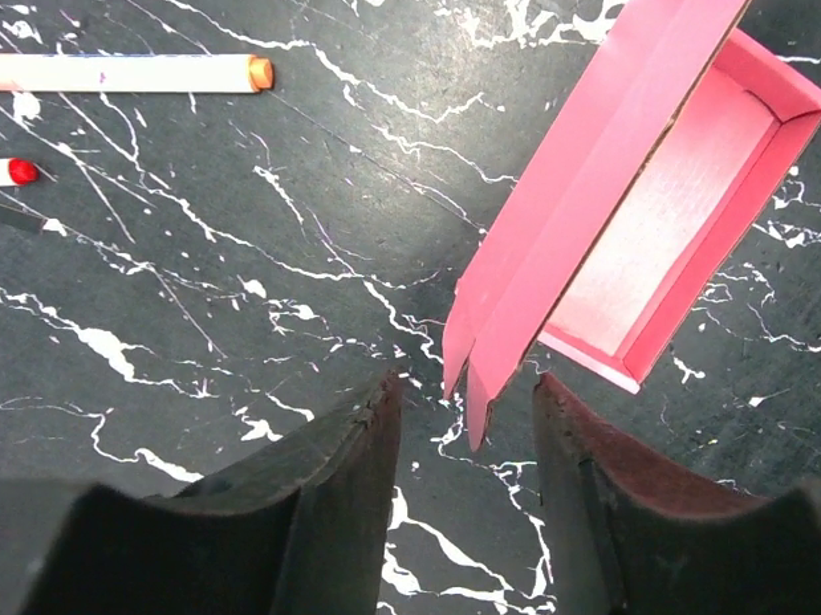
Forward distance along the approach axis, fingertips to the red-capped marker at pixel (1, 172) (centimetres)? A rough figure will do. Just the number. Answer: 10
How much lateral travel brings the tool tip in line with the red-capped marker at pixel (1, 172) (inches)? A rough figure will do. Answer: left 7
